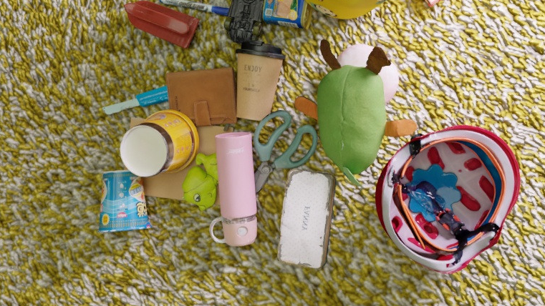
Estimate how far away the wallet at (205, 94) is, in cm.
123.9
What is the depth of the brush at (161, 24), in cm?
127.1
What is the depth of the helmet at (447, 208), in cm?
108.8
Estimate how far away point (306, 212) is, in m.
1.133
